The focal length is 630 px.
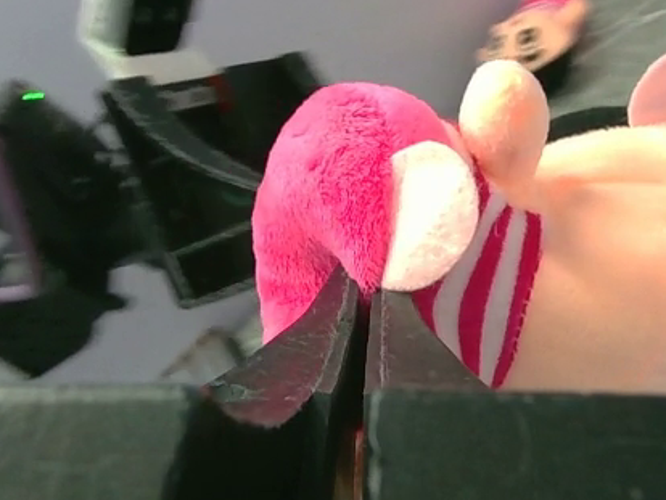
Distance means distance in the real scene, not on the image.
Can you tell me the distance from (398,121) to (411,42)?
72.4 centimetres

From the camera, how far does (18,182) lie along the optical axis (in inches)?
12.78

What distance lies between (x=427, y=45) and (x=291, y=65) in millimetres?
531

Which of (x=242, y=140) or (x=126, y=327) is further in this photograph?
(x=126, y=327)

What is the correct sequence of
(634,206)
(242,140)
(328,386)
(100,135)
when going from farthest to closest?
(100,135), (242,140), (634,206), (328,386)

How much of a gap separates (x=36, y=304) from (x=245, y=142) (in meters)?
0.150

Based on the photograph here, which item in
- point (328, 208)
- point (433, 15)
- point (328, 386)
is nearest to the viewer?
point (328, 386)

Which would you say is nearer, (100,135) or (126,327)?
(100,135)

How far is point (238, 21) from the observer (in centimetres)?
70.0

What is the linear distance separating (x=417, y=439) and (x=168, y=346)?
86.3cm

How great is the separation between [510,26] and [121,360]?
25.26 inches

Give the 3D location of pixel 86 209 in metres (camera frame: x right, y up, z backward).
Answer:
(-0.129, 0.022, -0.345)

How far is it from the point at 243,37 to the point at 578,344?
0.636 m

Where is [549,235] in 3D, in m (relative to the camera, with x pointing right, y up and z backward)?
(0.055, 0.004, -0.157)

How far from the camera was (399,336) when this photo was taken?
0.097m

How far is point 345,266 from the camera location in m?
0.133

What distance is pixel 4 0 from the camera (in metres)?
0.596

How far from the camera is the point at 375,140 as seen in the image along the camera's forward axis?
0.135 metres

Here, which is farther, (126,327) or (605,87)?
(126,327)

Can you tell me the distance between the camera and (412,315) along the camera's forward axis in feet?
0.351

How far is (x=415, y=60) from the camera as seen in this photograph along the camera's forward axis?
0.828 metres

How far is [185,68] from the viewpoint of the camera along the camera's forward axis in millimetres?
317

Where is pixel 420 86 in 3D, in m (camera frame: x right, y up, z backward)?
(0.120, 0.225, -0.849)
